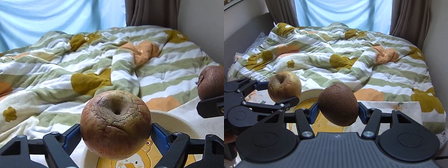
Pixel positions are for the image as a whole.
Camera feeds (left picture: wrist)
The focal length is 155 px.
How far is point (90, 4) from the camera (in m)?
1.142
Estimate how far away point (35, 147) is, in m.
0.085
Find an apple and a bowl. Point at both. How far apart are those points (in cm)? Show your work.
Apple: pixel (116, 125), depth: about 11.0 cm
Bowl: pixel (178, 122), depth: about 23.8 cm
Difference across the image: about 10.7 cm
Depth difference = 23.8 - 11.0 = 12.8 cm
Straight-line distance = sqrt(difference across the image^2 + depth difference^2) = sqrt(10.7^2 + 12.8^2) = 16.7 cm
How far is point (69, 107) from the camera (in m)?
0.566
